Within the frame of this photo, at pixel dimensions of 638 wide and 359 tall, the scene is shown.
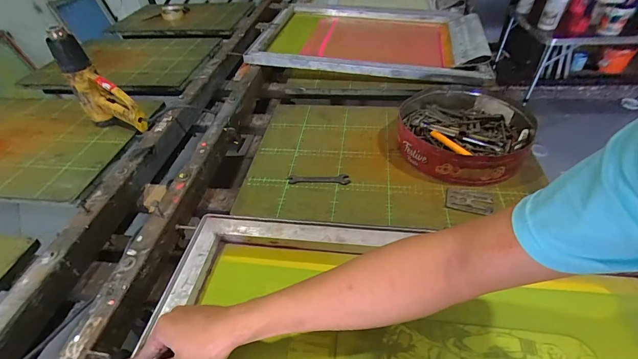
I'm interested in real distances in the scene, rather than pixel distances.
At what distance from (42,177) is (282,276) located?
60.5 centimetres

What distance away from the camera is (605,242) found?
25.0 cm

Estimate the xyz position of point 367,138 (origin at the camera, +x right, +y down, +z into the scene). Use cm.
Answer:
(11.3, -9.6, 75.5)

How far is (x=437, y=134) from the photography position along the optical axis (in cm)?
68.3

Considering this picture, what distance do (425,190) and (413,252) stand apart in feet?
0.991

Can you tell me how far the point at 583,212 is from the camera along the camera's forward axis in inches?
9.97

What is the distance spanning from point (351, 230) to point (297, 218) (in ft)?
0.366

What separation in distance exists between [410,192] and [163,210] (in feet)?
1.490

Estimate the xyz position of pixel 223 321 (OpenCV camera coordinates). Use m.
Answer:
(-0.104, 0.154, 0.352)

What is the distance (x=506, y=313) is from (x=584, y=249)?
8.67 inches

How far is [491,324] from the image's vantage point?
433 millimetres

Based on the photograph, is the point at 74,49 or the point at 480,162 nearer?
the point at 480,162

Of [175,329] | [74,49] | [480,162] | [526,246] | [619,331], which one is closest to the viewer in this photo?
[526,246]

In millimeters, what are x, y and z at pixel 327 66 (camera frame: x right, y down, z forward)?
(24, -321, 918)

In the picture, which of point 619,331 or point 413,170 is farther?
point 413,170

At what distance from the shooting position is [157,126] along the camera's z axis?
2.505ft

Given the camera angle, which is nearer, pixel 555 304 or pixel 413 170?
pixel 555 304

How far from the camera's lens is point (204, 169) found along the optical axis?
653 mm

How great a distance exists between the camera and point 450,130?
0.690 metres

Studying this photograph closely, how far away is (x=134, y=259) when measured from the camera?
0.495 metres

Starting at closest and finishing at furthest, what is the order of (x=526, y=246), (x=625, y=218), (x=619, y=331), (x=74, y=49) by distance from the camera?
1. (x=625, y=218)
2. (x=526, y=246)
3. (x=619, y=331)
4. (x=74, y=49)

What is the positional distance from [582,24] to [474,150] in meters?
1.630

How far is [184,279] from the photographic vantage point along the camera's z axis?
48.2cm
